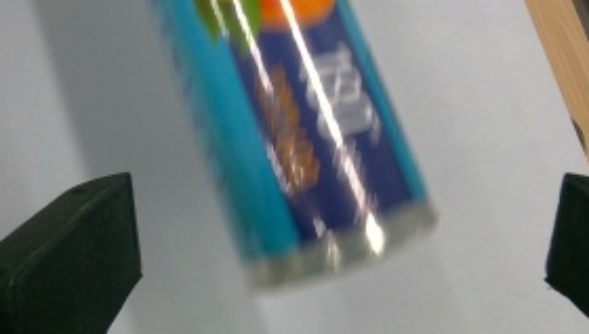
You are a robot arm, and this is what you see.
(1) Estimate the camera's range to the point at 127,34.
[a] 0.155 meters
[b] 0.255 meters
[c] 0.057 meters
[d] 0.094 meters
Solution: b
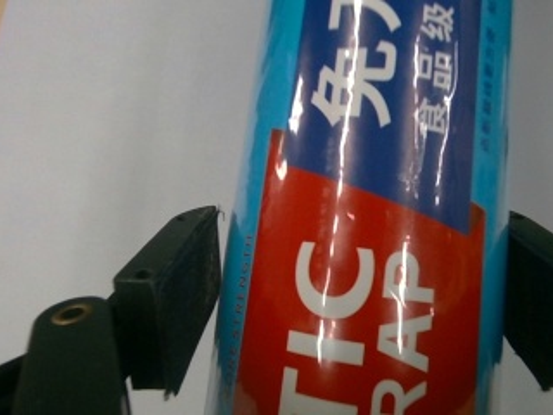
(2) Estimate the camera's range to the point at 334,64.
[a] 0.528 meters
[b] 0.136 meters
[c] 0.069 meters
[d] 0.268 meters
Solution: c
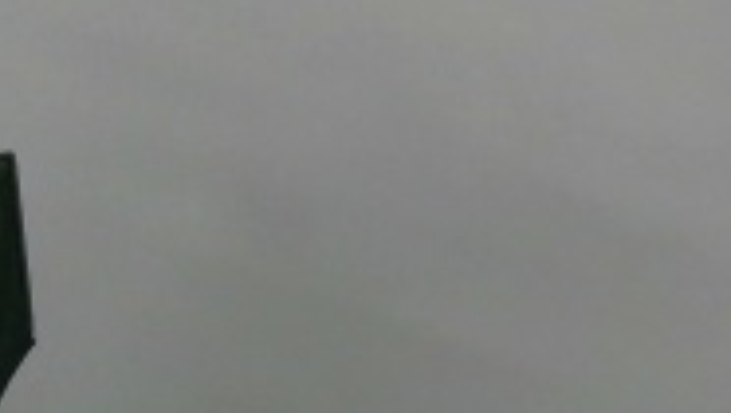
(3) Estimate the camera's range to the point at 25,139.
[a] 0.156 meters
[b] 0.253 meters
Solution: a
